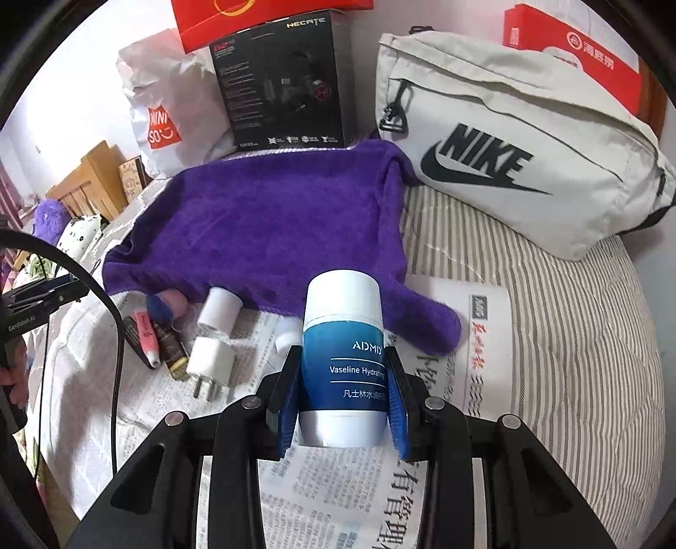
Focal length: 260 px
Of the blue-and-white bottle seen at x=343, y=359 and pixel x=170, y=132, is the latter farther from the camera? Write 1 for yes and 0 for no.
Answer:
1
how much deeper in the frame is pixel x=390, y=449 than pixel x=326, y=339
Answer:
The offset in depth of pixel x=390, y=449 relative to pixel x=326, y=339 is 41 mm.
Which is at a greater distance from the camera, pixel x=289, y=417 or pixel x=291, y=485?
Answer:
When pixel x=289, y=417 and pixel x=291, y=485 are compared by camera distance, the farther is pixel x=291, y=485.
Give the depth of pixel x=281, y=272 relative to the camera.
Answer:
Pixel x=281, y=272 has a depth from the camera of 220 mm.
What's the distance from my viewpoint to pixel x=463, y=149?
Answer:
The distance from the camera to pixel x=463, y=149 is 212 mm.
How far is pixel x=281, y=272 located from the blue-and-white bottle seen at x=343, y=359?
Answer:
The 3D distance between pixel x=281, y=272 and the blue-and-white bottle seen at x=343, y=359 comes to 147 mm.
